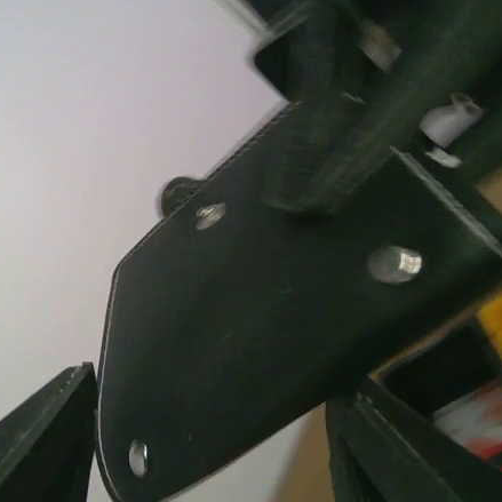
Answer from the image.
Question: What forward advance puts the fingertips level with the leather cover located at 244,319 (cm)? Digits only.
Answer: 1.0

